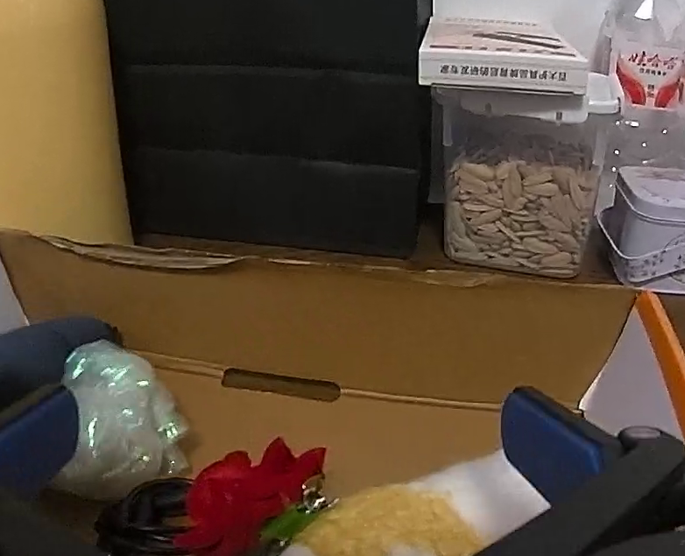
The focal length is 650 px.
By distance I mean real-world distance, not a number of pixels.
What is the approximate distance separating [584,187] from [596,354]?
146mm

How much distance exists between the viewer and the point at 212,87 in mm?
431

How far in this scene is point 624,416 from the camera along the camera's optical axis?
0.796 feet

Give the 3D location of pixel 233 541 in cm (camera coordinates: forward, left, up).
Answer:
(17.9, 3.1, -7.8)

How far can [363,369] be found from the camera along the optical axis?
1.000 ft

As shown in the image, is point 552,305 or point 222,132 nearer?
point 552,305

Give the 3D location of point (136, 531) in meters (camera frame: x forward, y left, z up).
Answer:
(0.211, 0.071, -0.091)

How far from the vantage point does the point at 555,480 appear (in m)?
0.113

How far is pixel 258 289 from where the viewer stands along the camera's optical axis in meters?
0.295

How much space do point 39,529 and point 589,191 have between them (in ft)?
1.260

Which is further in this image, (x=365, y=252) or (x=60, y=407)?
(x=365, y=252)

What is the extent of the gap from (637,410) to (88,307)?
0.869 ft

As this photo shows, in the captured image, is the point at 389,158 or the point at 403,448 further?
the point at 389,158

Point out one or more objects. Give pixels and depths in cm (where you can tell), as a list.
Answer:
- flat box (507, 54): 33.9 cm
- red flower (247, 494): 18.2 cm
- coiled black cable (144, 518)
- yellow sponge (402, 524): 16.9 cm
- thermos (12, 60): 30.9 cm

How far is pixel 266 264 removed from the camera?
288 millimetres

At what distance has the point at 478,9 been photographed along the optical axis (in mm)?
473

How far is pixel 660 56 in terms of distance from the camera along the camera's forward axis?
41.0 centimetres

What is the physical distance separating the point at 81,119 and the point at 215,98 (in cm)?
10.7
